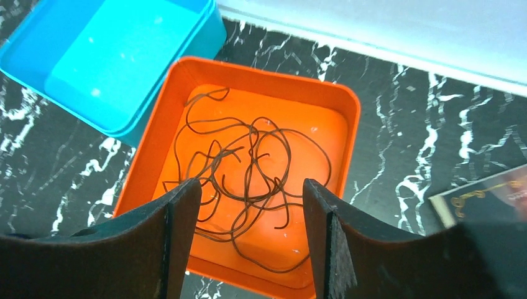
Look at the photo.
If a hook dragged the light blue tray at pixel (90, 51) horizontally until it reached the nearer side edge of the picture, would it move left or right? Answer: left
With a left-right mirroring error, which side of the gripper would the book at pixel (489, 199) show up on in the camera image, right or left? Answer: left
